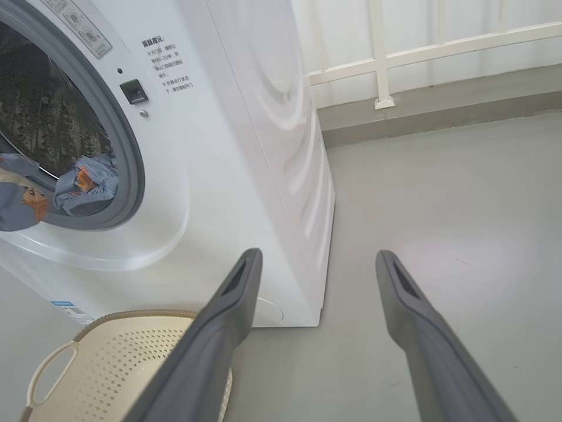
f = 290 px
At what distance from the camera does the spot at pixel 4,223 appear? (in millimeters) Approximately 340 mm.
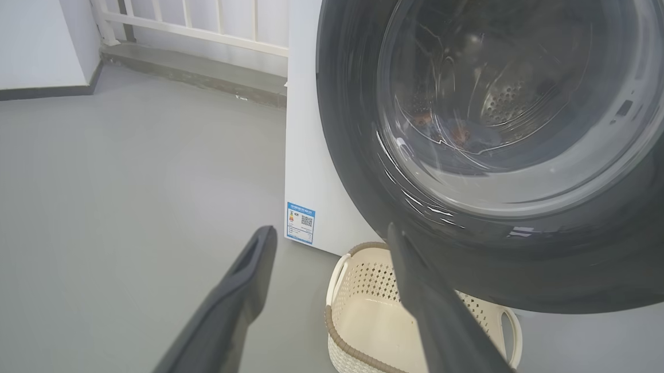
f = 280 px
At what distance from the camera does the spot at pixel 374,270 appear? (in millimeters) Approximately 549 mm.
